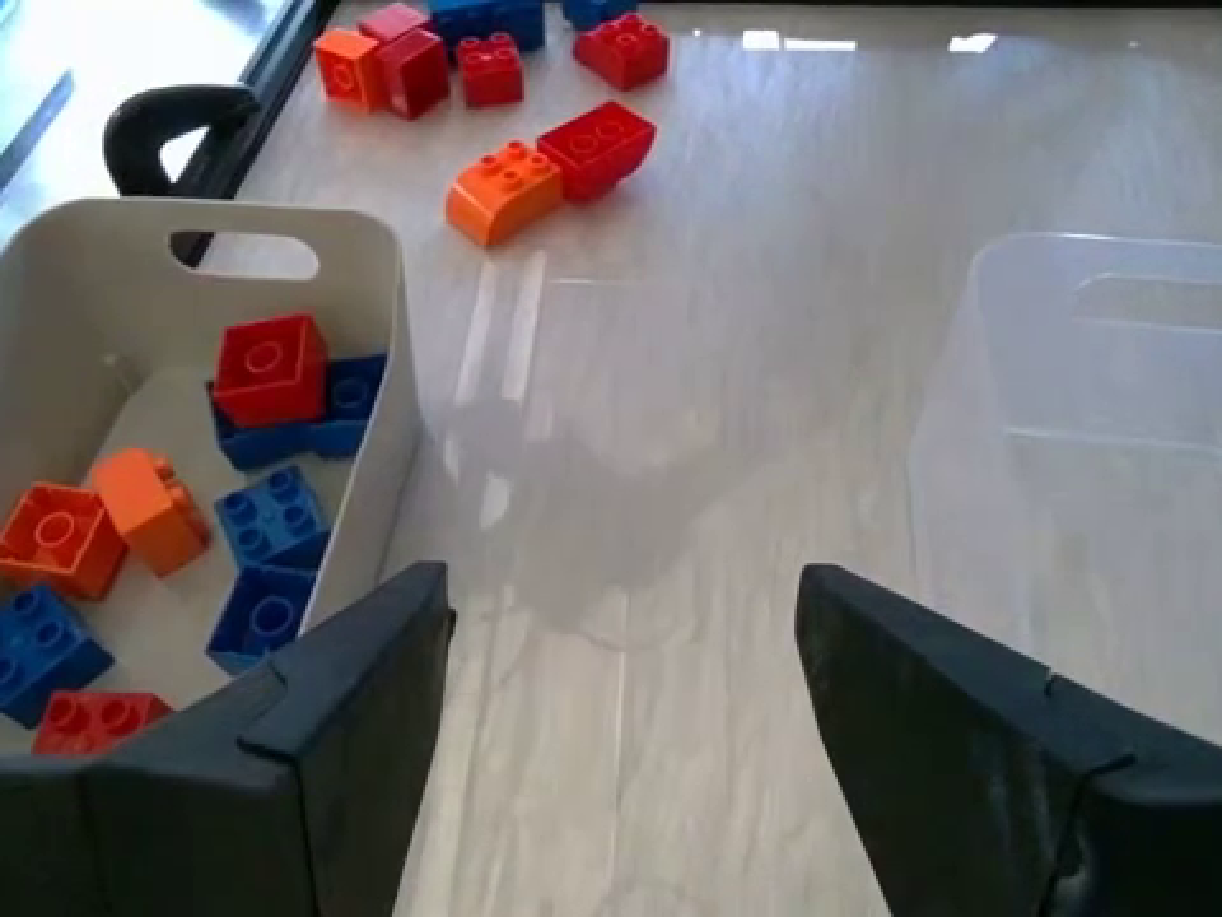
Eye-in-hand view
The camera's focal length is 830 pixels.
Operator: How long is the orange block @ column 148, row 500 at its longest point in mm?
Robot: About 43 millimetres.
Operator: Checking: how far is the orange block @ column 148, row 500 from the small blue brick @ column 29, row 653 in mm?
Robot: About 58 millimetres.
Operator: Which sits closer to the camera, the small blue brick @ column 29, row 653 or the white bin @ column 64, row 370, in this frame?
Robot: The small blue brick.
